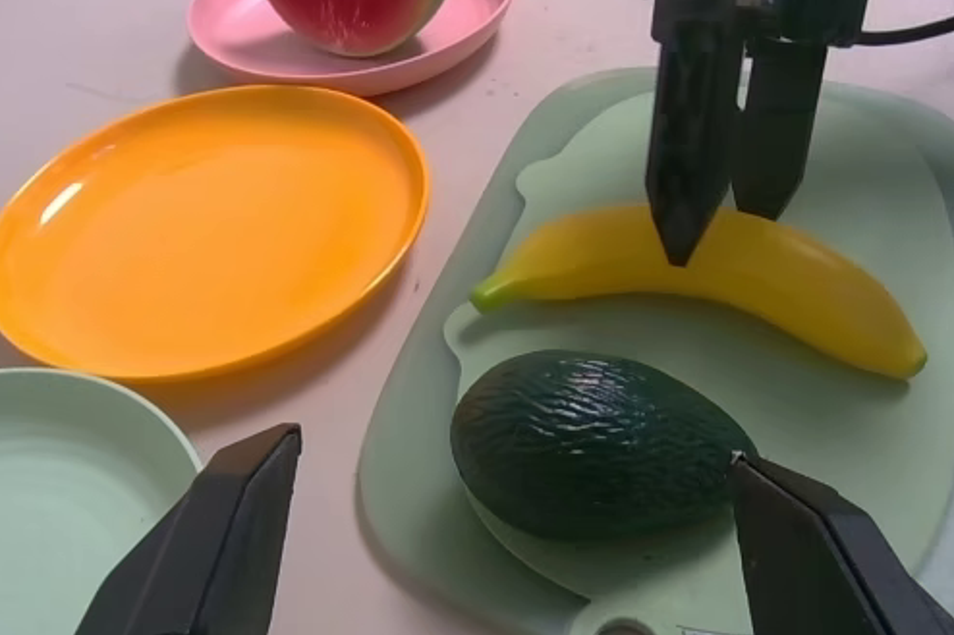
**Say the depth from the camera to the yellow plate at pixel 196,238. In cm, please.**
Somewhere near 36.3 cm.

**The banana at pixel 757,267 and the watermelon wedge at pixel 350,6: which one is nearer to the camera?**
It's the banana.

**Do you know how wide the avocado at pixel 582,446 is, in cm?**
I'd estimate 5.2 cm.

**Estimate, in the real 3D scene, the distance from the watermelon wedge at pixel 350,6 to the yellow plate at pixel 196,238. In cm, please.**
About 15.7 cm apart.

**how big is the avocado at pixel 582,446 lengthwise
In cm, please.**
About 8.7 cm, I think.

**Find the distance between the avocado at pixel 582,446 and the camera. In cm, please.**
Somewhere near 20.3 cm.

